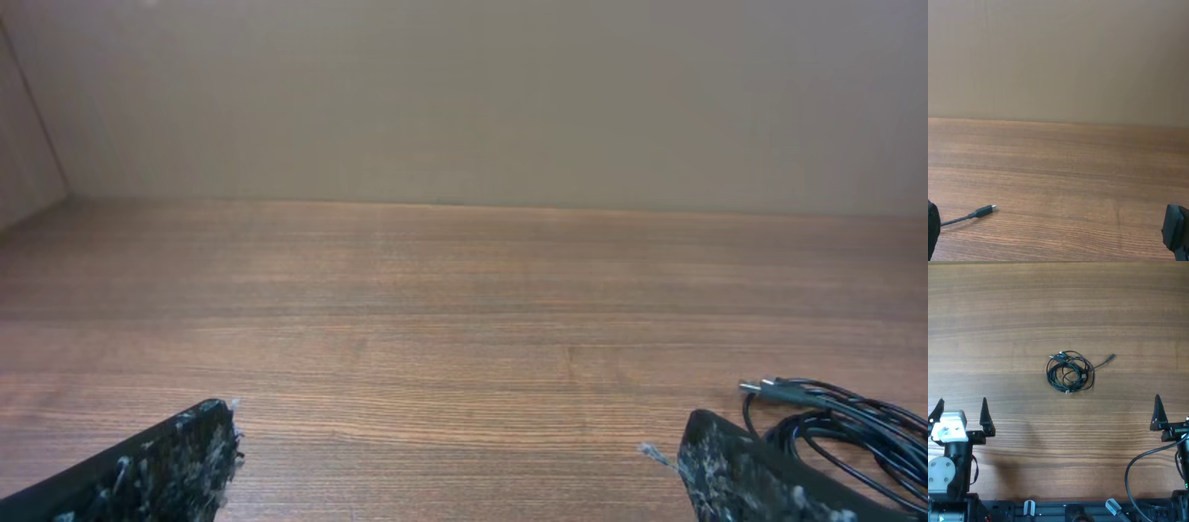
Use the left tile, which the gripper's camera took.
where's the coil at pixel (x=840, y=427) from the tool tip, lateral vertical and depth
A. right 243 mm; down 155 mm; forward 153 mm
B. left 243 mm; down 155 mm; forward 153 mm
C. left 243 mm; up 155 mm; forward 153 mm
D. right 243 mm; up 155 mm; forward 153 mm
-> A
